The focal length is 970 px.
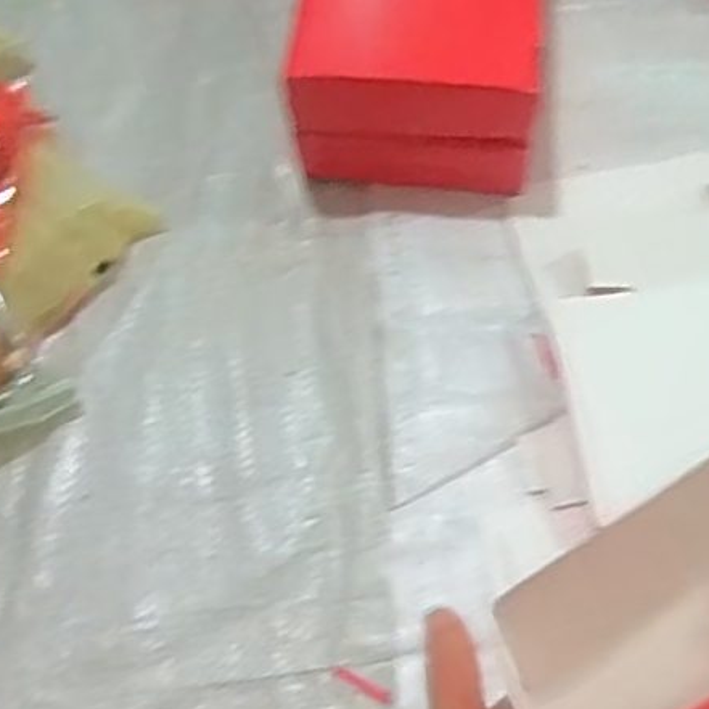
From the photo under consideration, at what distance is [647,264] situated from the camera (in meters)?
0.505

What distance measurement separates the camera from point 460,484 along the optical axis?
1.541ft

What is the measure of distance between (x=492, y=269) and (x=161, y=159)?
0.199 meters

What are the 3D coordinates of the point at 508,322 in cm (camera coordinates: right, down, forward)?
(8.1, -1.7, 50.1)

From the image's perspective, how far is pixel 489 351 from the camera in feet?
1.630

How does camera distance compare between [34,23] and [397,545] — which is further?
[34,23]

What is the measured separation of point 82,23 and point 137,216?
6.44 inches

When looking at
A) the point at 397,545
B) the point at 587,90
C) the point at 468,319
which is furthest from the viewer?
the point at 587,90

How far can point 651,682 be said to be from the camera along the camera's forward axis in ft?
0.934

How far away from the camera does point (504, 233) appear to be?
52.3 centimetres

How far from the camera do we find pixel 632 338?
0.481 m

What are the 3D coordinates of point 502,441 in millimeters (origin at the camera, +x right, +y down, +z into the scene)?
(74, 43, 477)

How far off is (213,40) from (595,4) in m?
0.239

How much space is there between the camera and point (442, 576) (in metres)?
0.448

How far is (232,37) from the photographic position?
1.947ft

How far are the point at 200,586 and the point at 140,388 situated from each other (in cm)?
10.6

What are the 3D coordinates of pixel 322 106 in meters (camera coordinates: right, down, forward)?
(-0.016, -0.128, 0.496)

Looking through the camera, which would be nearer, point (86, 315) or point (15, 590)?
point (15, 590)

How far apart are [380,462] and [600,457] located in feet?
0.348

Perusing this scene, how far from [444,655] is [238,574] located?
216 millimetres

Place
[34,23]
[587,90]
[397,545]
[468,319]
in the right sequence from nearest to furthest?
1. [397,545]
2. [468,319]
3. [587,90]
4. [34,23]

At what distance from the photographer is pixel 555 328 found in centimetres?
48.5

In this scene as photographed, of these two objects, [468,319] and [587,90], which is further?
[587,90]
